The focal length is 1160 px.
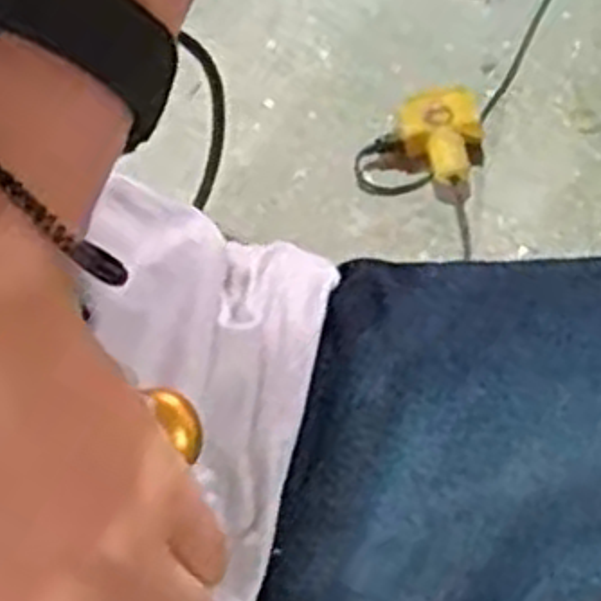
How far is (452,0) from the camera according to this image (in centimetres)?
114.7

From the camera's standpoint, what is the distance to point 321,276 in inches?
15.65

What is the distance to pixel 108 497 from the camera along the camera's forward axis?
258mm

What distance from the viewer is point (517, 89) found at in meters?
1.07

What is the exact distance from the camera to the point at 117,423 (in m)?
0.27

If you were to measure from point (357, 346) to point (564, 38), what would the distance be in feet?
2.68

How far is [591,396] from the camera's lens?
36.6 centimetres

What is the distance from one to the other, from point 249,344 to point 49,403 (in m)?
0.11

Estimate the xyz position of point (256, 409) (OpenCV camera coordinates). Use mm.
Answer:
(-13, 33, 354)

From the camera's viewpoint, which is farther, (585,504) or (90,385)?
(585,504)

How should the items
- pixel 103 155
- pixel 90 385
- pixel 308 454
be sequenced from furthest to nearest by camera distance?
pixel 308 454 → pixel 103 155 → pixel 90 385

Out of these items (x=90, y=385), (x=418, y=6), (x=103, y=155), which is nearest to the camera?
(x=90, y=385)

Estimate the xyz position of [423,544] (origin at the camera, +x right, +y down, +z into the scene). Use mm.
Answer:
(39, 76, 364)

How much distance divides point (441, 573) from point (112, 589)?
140 millimetres

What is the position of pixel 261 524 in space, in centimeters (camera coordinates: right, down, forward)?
(-1.1, 6.6, 34.9)

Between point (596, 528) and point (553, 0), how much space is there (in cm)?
86.9

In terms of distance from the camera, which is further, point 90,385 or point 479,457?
point 479,457

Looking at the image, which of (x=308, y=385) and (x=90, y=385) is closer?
(x=90, y=385)

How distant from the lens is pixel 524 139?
3.523 feet

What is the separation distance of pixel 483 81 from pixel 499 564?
782 millimetres

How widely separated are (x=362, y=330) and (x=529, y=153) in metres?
0.74

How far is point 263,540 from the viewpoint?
347mm

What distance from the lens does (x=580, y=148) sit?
1048mm
